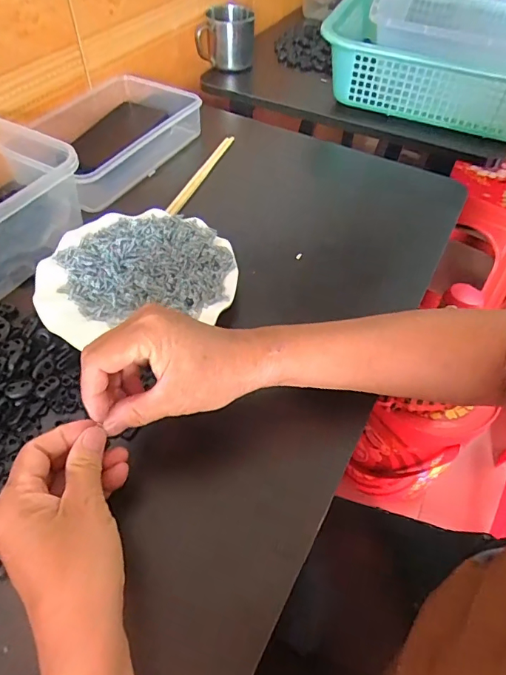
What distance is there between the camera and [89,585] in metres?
0.239

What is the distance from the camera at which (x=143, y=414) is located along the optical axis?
30.2 cm

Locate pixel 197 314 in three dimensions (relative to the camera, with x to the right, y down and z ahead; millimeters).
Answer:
(-50, -21, 411)

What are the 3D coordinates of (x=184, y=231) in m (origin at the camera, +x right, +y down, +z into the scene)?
(-0.070, -0.110, 0.466)

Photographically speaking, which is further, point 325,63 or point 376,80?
point 325,63

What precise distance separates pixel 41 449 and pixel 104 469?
0.043m

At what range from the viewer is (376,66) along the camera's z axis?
2.056ft

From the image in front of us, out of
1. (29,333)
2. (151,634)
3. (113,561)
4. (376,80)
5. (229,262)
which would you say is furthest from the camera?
(376,80)

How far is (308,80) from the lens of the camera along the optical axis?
79.3cm

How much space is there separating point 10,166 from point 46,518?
0.439 metres

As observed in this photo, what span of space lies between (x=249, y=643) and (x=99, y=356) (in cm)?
20.2

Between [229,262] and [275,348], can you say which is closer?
[275,348]

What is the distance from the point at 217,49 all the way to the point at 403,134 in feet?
1.195

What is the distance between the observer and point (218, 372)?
0.980ft

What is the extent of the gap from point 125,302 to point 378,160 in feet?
1.327

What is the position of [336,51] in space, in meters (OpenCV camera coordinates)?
(0.120, -0.413, 0.648)

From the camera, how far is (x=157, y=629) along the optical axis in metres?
0.298

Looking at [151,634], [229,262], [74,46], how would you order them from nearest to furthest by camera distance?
[151,634]
[229,262]
[74,46]

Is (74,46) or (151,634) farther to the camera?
(74,46)

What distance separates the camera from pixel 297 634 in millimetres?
411

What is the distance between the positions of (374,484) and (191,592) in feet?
2.661

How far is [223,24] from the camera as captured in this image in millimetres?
745

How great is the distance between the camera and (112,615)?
0.794ft
